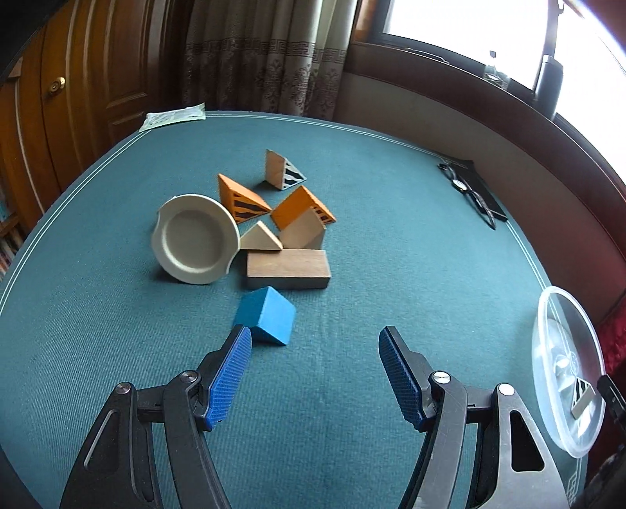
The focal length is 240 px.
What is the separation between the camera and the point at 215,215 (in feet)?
0.48

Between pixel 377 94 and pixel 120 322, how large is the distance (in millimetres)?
741

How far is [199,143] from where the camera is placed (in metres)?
0.31

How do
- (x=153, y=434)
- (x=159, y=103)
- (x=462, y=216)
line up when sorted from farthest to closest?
1. (x=159, y=103)
2. (x=462, y=216)
3. (x=153, y=434)

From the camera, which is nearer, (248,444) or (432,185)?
(248,444)

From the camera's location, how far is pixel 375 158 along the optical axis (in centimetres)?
35.9

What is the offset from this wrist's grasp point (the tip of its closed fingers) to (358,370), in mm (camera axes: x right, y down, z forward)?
(30, 34, 14)

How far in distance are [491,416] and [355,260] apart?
164 millimetres

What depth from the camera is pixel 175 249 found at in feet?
0.50

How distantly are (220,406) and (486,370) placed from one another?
202 mm

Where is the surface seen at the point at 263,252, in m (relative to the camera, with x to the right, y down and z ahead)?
(-0.037, -0.009, 0.176)

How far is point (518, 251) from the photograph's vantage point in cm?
27.9

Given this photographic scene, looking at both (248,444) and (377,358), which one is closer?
(248,444)

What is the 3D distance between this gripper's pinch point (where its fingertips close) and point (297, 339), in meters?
0.03

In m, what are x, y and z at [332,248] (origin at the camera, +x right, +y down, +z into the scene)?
(0.017, -0.014, 0.210)

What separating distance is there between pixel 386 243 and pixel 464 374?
142 millimetres

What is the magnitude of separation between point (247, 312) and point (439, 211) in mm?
279

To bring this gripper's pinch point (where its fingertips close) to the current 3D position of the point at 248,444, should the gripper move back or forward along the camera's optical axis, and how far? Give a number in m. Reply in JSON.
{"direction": "back", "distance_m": 0.027}

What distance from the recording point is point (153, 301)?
14.7cm

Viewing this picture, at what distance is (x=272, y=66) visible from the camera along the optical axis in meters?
0.52

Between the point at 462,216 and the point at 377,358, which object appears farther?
the point at 462,216

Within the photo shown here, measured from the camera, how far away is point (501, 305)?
0.20 m

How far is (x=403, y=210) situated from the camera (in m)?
0.27

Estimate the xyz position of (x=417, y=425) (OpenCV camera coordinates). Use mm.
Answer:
(34, 53, 61)

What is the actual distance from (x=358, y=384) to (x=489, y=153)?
0.61 metres

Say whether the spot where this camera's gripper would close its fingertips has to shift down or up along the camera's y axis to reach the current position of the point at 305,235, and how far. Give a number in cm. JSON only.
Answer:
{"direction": "up", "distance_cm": 5.9}

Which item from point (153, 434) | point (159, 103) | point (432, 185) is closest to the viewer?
point (153, 434)
